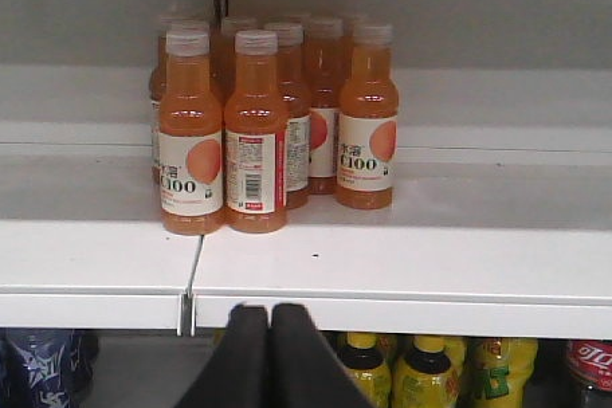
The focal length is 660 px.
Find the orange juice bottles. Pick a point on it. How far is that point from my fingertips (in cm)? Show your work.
Where the fingertips would meet: at (265, 352), depth ~ 12.0 cm
Orange juice bottles: at (257, 128), depth ~ 63.1 cm
Forward = object depth - fingertip depth = 63.1 - 12.0 = 51.1 cm
Right of the fingertips ~ -0.8 cm
Down from the fingertips ~ -8.6 cm
Distance = sqrt(forward**2 + right**2 + down**2) = sqrt(51.1**2 + (-0.8)**2 + (-8.6)**2) = 51.8 cm
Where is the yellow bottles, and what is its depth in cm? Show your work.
Position in the image: (426, 389)
Edges: (392, 391), (456, 402)
Apparent size = sqrt((456 - 392)**2 + (402 - 391)**2) = 65 px
Real size ~ 6.5 cm
Distance = focal length * real size / apparent size = 660 * 6.5 / 65 = 66.0 cm
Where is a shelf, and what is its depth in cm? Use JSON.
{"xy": [443, 275], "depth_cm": 59.6}
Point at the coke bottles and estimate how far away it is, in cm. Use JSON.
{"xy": [604, 396], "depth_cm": 74.9}
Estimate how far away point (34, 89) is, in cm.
85.7
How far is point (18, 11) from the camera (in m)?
0.82
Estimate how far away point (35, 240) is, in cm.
65.2
